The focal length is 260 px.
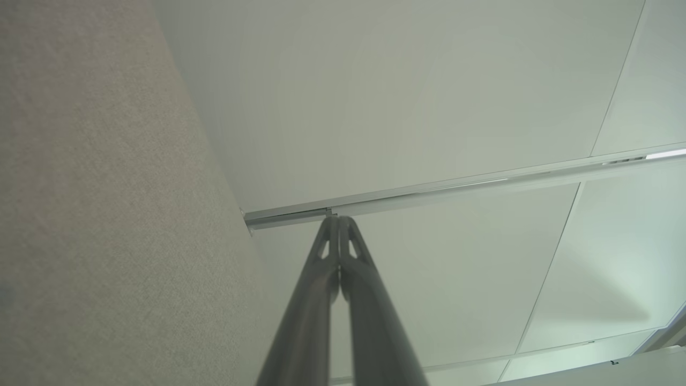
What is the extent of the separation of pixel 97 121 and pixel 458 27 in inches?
22.49

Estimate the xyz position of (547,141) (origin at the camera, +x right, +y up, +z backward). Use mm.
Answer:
(492, 106, -619)

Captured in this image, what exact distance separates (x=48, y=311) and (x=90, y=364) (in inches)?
1.68

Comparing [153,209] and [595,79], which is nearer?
[153,209]

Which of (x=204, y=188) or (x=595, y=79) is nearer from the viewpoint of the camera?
(x=204, y=188)

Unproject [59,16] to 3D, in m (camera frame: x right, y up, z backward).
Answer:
(-0.187, 0.113, -0.162)

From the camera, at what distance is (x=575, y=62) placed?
53.3 cm

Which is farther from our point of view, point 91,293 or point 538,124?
point 538,124

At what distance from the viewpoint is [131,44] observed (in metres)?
0.231

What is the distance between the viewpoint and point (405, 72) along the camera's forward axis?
53.7 centimetres

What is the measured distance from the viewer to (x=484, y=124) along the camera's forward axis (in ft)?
1.961

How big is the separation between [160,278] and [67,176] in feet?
0.340

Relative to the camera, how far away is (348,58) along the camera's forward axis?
0.521 metres

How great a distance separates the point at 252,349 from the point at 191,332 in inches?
6.08

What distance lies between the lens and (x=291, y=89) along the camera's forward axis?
1.782 feet

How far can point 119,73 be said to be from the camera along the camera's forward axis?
0.210 meters

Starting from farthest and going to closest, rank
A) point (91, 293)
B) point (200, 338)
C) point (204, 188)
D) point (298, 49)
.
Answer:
point (298, 49) > point (204, 188) > point (200, 338) > point (91, 293)

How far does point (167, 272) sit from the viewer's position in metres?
0.223

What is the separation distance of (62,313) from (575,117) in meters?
0.858

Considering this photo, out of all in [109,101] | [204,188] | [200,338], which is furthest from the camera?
[204,188]

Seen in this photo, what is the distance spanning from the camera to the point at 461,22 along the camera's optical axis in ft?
1.624

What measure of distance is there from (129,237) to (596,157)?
924 mm

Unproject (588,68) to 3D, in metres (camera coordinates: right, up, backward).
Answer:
(0.528, 0.250, -0.539)
